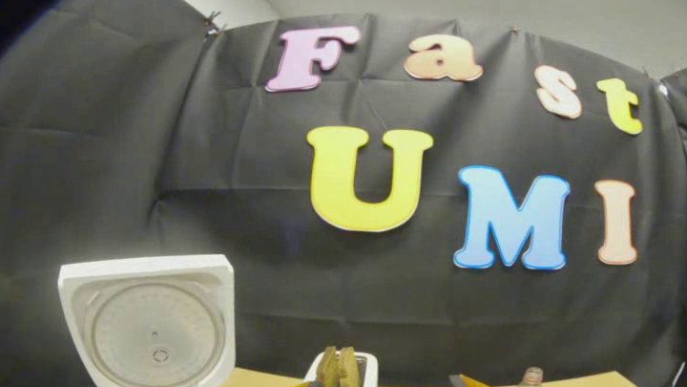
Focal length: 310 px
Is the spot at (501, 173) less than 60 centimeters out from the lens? No.
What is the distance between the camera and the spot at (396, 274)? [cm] Approx. 81.0 centimeters.
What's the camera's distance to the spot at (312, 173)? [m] Approx. 0.898 meters.
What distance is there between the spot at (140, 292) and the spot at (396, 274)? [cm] Approx. 66.0 centimeters.
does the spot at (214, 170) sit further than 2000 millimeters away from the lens No.
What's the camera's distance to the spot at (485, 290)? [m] Approx. 0.753 meters.
